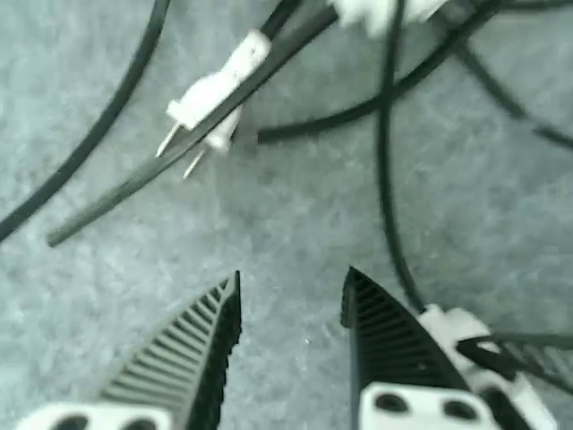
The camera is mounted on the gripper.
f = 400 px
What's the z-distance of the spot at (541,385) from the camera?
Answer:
15.2 centimeters
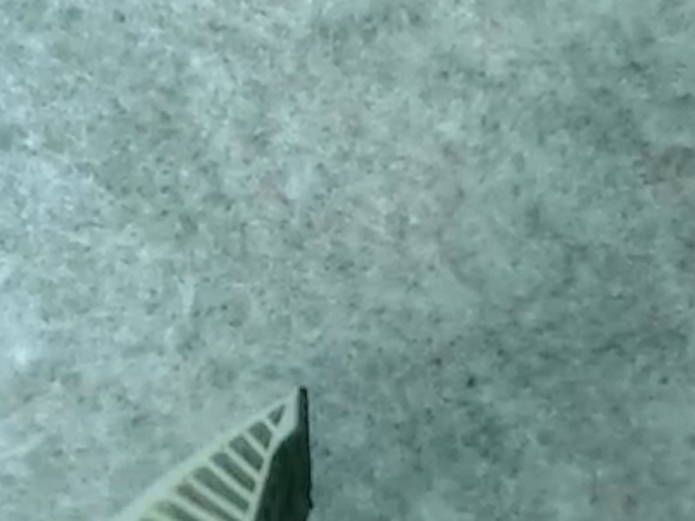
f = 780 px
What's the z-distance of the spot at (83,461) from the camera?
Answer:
13.2 centimeters
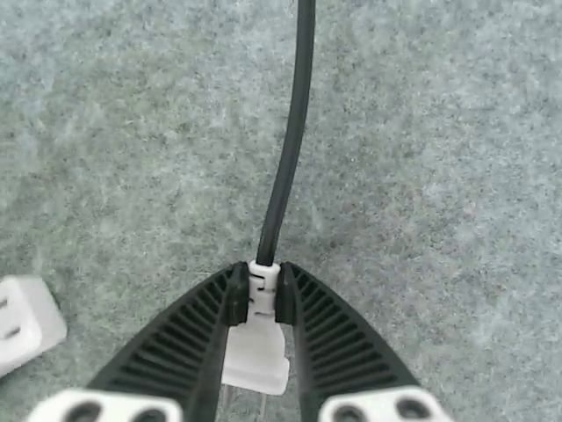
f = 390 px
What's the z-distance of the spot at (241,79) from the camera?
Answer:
18.9 centimeters
